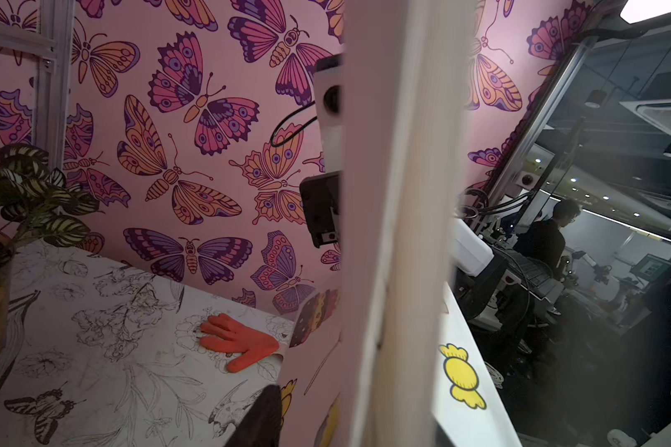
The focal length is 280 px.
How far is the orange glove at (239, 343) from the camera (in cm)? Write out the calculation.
Actual span ~ 15.0 cm
Edge pixels: (210, 316), (258, 361)
Span in the image = sqrt((258 - 210)**2 + (361 - 316)**2) = 66 px
Distance = focal length * actual span / span in the image = 280 * 15.0 / 66 = 63.6 cm
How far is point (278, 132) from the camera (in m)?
0.65
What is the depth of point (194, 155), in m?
0.66
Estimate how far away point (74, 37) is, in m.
0.56
